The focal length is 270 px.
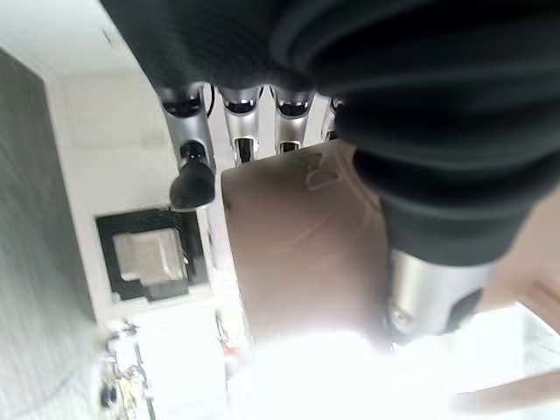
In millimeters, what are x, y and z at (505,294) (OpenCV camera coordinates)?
(75, 23, 92)

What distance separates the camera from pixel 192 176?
0.109 metres

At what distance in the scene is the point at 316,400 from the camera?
0.075 metres

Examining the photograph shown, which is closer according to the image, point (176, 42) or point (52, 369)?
point (176, 42)

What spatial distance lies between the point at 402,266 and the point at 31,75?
1.873m

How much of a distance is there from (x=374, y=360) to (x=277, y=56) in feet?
0.292

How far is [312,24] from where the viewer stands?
50 millimetres

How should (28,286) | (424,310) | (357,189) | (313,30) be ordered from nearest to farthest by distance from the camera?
(313,30) → (424,310) → (357,189) → (28,286)

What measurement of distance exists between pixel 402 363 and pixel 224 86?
9.9 cm

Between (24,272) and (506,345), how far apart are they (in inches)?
58.42

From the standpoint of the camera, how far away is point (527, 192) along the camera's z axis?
2.00 inches

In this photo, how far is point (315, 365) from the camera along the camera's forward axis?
0.086 metres

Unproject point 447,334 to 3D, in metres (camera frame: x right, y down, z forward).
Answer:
(0.048, 0.032, 0.080)

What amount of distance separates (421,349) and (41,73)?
1.984 m

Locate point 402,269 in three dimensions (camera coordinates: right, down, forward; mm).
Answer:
(32, 12, 74)

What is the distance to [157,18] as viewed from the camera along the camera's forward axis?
0.197 feet

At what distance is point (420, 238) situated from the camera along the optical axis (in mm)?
65

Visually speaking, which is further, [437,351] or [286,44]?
[437,351]

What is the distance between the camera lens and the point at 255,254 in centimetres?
9.7

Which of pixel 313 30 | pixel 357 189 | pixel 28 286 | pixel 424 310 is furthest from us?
pixel 28 286

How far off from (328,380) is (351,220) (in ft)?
0.165

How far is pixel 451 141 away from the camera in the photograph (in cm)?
4.8
